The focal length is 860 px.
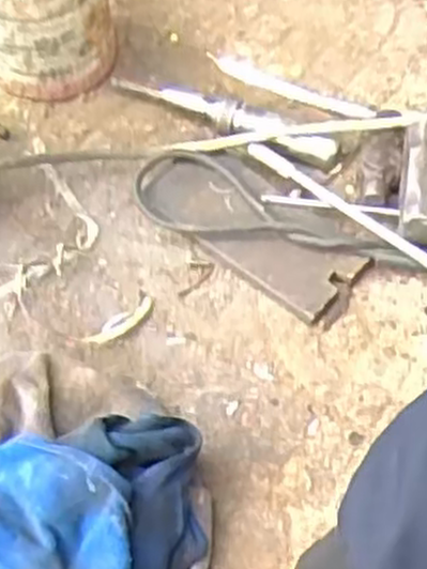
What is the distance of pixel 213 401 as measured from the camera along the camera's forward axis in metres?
0.682

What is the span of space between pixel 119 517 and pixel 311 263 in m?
0.297

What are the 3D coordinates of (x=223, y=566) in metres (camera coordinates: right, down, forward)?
(0.006, 0.207, 0.612)

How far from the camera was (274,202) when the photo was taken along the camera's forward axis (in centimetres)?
77.6

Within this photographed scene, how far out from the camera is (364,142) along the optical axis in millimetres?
807

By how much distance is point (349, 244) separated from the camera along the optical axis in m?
0.734

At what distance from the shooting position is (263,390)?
0.689 m

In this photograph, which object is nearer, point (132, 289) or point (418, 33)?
point (132, 289)

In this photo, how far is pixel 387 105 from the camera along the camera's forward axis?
84.8 centimetres

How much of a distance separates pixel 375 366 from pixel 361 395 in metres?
0.029

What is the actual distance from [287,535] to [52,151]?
415 millimetres

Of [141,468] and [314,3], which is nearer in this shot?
[141,468]

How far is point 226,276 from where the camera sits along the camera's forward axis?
2.496 ft

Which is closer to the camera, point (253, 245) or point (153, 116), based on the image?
point (253, 245)

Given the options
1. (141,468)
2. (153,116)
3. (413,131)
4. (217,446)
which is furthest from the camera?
(153,116)

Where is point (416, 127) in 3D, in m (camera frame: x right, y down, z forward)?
(0.175, -0.133, 0.743)

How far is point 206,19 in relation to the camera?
936 mm

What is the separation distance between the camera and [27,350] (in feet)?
2.346

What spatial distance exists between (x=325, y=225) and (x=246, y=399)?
18.3 cm

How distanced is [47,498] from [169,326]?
0.722 feet

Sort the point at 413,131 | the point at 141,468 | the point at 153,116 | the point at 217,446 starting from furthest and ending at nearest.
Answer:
the point at 153,116, the point at 413,131, the point at 217,446, the point at 141,468

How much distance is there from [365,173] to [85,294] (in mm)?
267

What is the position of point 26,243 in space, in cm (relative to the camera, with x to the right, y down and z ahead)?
(-16.2, -3.3, 78.4)
